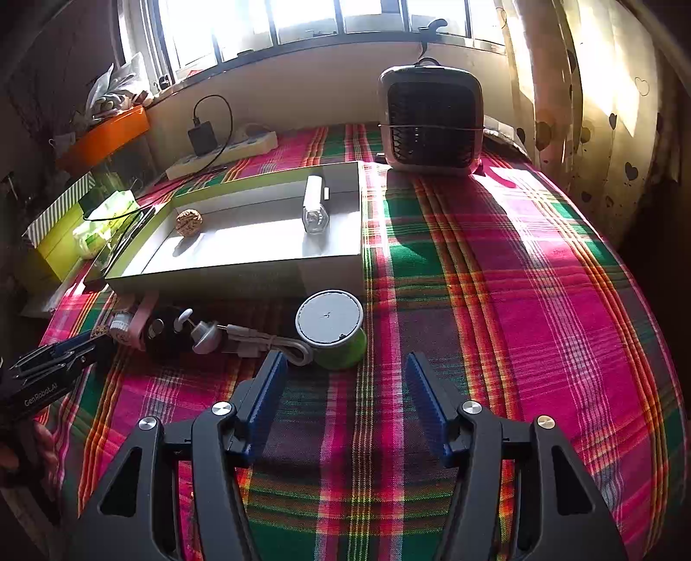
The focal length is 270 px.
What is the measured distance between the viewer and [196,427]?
0.209 ft

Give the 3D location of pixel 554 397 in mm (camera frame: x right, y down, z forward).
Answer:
(121, 62, 107)

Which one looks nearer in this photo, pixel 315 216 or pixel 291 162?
pixel 315 216

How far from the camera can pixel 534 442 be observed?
0.05m

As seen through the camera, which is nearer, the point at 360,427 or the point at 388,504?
the point at 388,504

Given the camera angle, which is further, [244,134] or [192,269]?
[244,134]

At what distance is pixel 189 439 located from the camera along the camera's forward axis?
2.48 inches

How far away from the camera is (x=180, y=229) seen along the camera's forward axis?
245mm

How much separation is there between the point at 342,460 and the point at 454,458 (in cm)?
6.6

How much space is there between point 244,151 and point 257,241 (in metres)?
0.30

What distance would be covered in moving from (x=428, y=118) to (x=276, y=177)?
174 millimetres

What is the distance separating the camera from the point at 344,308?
0.13m

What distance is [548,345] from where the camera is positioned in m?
0.13

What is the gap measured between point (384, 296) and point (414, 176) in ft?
0.60

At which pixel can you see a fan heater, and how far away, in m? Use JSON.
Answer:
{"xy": [431, 125], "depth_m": 0.231}

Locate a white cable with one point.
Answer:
[267, 343]

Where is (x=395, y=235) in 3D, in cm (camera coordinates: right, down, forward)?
(4.3, -4.4, 21.4)

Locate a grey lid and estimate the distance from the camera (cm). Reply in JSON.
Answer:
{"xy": [330, 322], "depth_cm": 12.7}

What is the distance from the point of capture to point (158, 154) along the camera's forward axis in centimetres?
51.4

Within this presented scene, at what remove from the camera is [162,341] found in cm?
15.2
